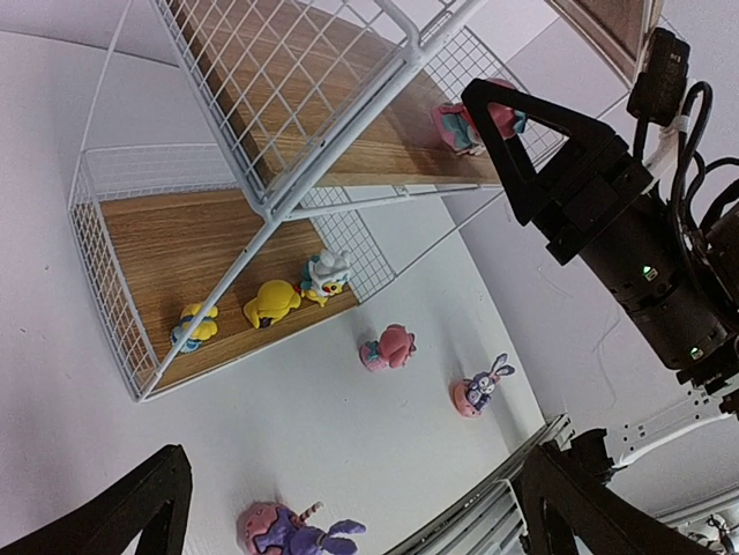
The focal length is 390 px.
Input: Would carrying the pink toy at (455, 126) to the yellow toy at (278, 297) move it farther from the camera or closer to the camera?
Output: farther
Input: Should the pink toy at (455, 126) go down or up in the frame in order to reach the yellow toy at (278, 297)?
Output: down
Input: Would the yellow toy at (278, 297) be too wide to fit between fingers spread 1.5 cm apart?
Output: yes
